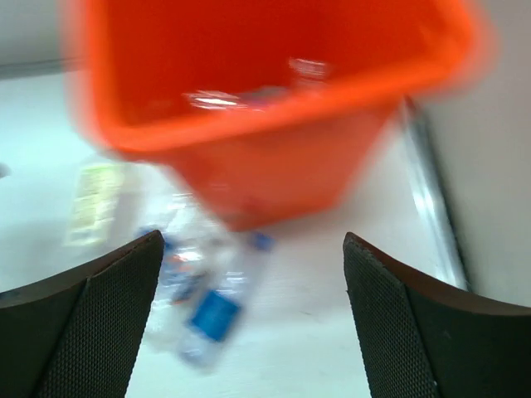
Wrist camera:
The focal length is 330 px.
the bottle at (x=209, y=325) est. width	2.5 inches
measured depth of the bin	12.0 inches
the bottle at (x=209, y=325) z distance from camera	19.5 inches
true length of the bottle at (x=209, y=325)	9.4 inches
